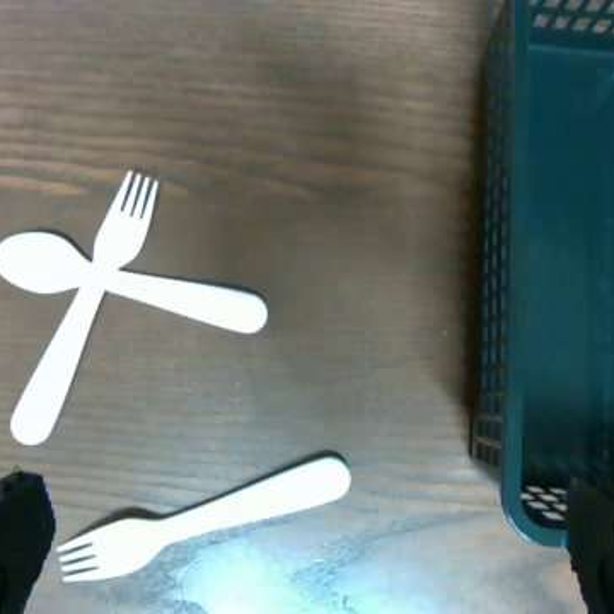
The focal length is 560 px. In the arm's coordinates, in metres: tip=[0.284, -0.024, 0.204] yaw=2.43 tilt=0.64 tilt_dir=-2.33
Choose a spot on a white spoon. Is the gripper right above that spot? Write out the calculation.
White spoon: pixel (41, 263)
Going straight down, the gripper lands at: (282, 439)
Offset right in the image: about -0.140 m
Offset up in the image: about 0.097 m
Image right, in the arm's axes = (cos(yaw), sin(yaw)) = (cos(2.43), sin(2.43)) = (-0.757, 0.653)
Image up, in the arm's axes = (-sin(yaw), cos(yaw)) = (-0.653, -0.757)
Move = offset right * image right + offset up * image up = -0.140 * (-0.757, 0.653) + 0.097 * (-0.653, -0.757) = (0.043, -0.165) m
New position = tip + move = (0.284, -0.024) + (0.043, -0.165) = (0.327, -0.189) m
Length of the move = sqrt(0.043^2 + (-0.165)^2) = 0.171 m
Lined up (within 0.02 m)? 0.171 >= 0.02, so no
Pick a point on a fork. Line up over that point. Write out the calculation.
Fork: pixel (116, 548)
Going straight down, the gripper lands at: (282, 439)
Offset right in the image: about -0.086 m
Offset up in the image: about -0.057 m
Image right, in the arm's axes = (cos(yaw), sin(yaw)) = (cos(2.43), sin(2.43)) = (-0.757, 0.653)
Image up, in the arm's axes = (-sin(yaw), cos(yaw)) = (-0.653, -0.757)
Move = offset right * image right + offset up * image up = -0.086 * (-0.757, 0.653) + (-0.057) * (-0.653, -0.757) = (0.102, -0.013) m
New position = tip + move = (0.284, -0.024) + (0.102, -0.013) = (0.386, -0.037) m
Length of the move = sqrt(0.102^2 + (-0.013)^2) = 0.103 m
Lined up before the move (within 0.02 m)? 0.103 >= 0.02, so no
